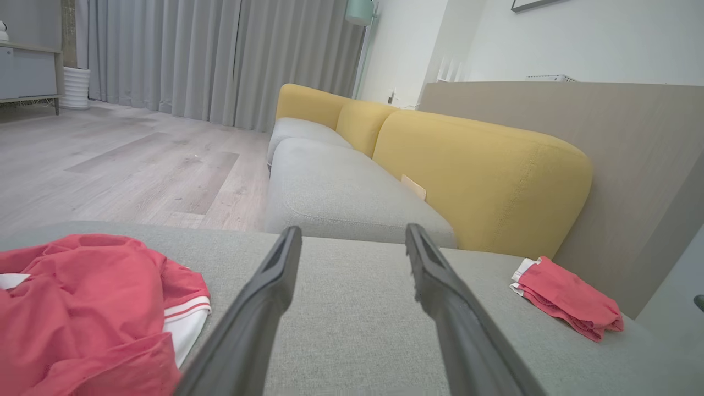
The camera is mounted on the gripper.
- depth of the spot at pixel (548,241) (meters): 0.8
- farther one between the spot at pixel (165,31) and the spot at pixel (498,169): spot at pixel (165,31)
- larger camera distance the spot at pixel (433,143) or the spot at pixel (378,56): spot at pixel (378,56)
